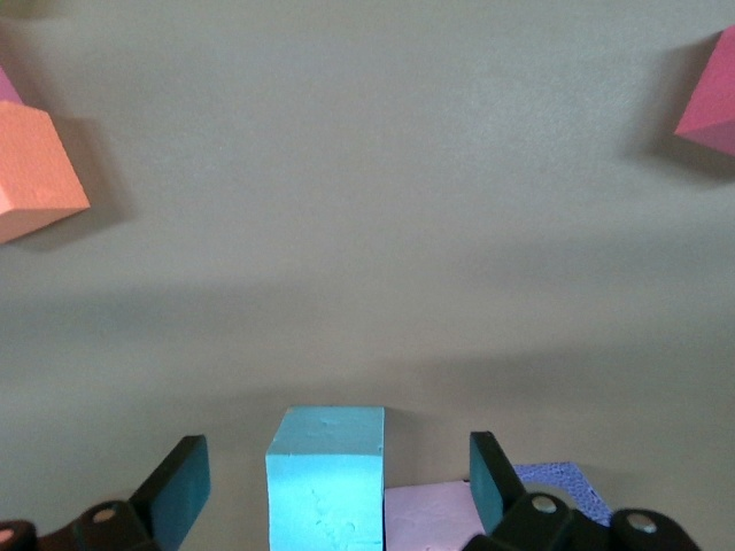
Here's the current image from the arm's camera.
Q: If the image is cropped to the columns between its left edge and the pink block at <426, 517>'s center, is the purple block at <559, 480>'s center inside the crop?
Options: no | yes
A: no
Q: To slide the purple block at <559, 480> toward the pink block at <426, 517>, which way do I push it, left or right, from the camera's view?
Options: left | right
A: left
